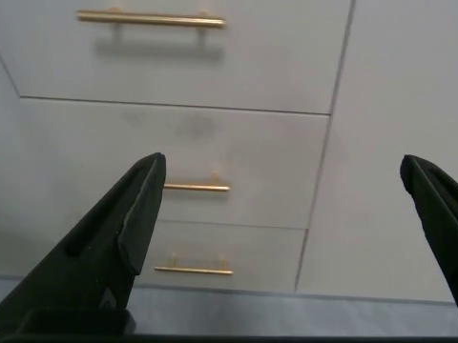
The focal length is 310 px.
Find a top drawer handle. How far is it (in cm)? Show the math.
Position in the image: (208, 22)
Edge pixels: (77, 15), (225, 22)
Apparent size = sqrt((225 - 77)**2 + (22 - 15)**2) = 148 px
True size ~ 14.3 cm
Distance from the camera = focal length * true size / apparent size = 310 * 14.3 / 148 = 30.0 cm
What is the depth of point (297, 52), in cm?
34.8
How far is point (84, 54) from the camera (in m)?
0.353
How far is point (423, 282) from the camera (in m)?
0.679
